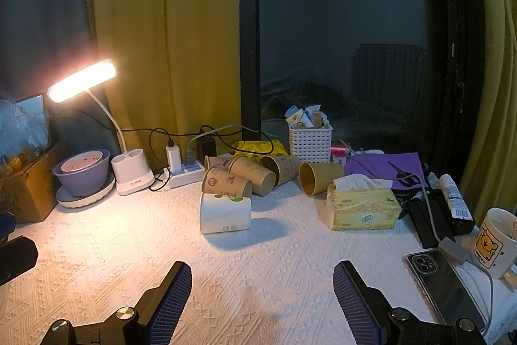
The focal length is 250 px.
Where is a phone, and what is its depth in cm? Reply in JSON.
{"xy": [446, 293], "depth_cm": 24.9}
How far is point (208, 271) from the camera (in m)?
0.339
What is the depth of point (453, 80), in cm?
65.8
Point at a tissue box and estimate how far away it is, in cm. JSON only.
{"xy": [371, 208], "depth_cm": 37.7}
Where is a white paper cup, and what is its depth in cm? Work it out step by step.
Position in the image: (222, 213)
Opposite edges: (200, 213), (250, 213)
Size in pixels = 250 - 200 = 50 px
Real size: about 8.0 cm
Distance from the camera = focal length * real size / size in pixels = 250 * 8.0 / 50 = 40.0 cm
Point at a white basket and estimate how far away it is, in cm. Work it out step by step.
Position in the image: (308, 143)
Opposite edges: (289, 143), (331, 144)
Size in pixels = sqrt((331 - 289)^2 + (144 - 143)^2) = 42 px
Real size: about 9.9 cm
Distance from the camera = focal length * real size / size in pixels = 250 * 9.9 / 42 = 58.9 cm
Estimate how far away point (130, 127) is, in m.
0.528
